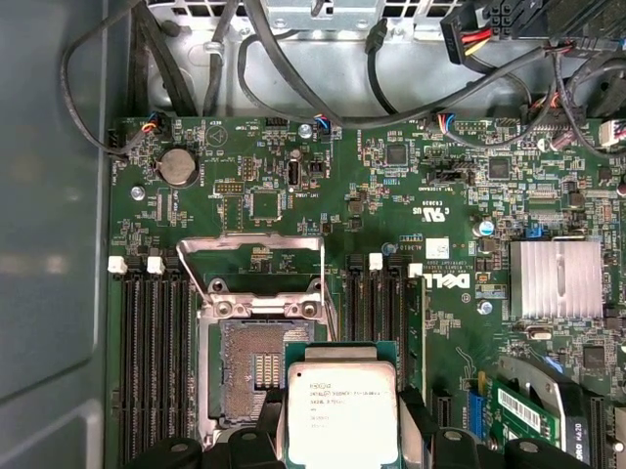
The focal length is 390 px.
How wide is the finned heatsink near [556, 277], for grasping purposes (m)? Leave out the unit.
0.045
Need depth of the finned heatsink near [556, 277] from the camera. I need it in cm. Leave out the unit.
20.3
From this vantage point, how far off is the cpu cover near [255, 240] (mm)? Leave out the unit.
214
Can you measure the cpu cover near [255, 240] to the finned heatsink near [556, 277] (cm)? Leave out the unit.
16.2
